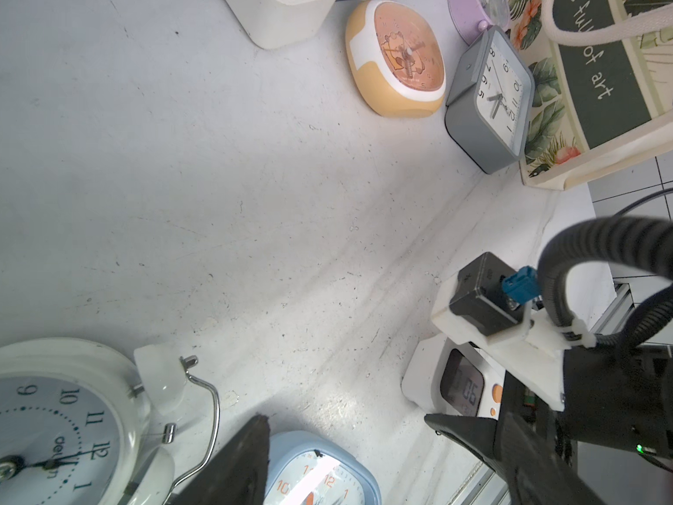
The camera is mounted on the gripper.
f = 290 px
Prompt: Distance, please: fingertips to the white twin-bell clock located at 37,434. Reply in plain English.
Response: Measured at the fingertips, my distance to the white twin-bell clock located at 37,434 is 13.2 centimetres.

